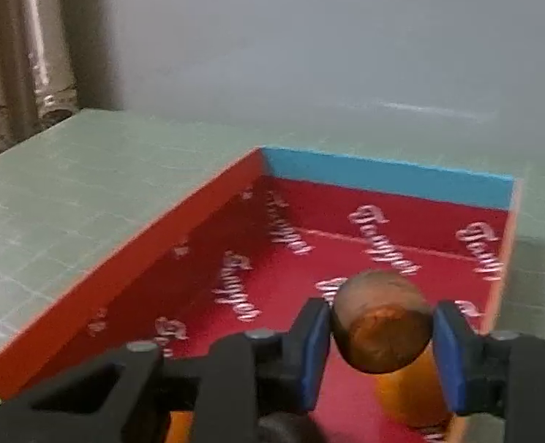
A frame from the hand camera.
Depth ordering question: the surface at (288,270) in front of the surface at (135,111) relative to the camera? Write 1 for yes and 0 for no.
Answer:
1
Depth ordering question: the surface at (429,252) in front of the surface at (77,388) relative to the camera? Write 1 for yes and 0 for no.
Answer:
0
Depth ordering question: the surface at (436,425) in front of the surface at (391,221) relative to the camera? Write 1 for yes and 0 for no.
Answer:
1
